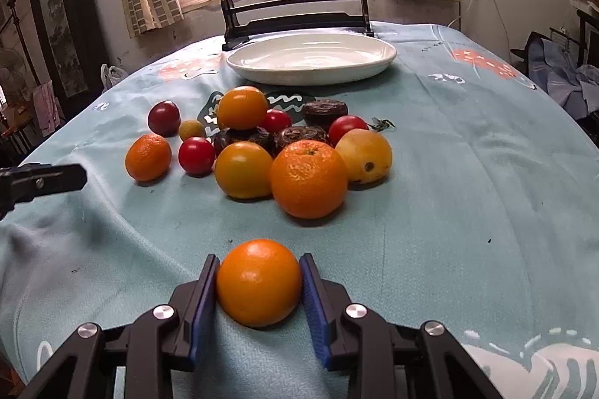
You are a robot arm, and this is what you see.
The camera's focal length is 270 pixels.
What's the camera's distance to the yellow-orange fruit? No need to be exact. Tell me briefly.
Answer: Around 163mm.
Compare the depth of the big orange seen at (308, 178) and the dark red plum; which is closer to the camera? Answer in a sentence.
Answer: The big orange sits closer.
Which is at a greater distance from the camera, the lone orange seen at (259, 282) or the red tomato? Answer in a sentence.
Answer: The red tomato is more distant.
What's the grasp width for the big orange seen at (308, 178)? No need to be exact. Tell me briefly.
Answer: 44mm, roughly.
Estimate the true distance between the red tomato seen at (196, 155) and the big orange seen at (308, 178). No need to be exact. Tell me briefly.
Answer: roughly 101mm
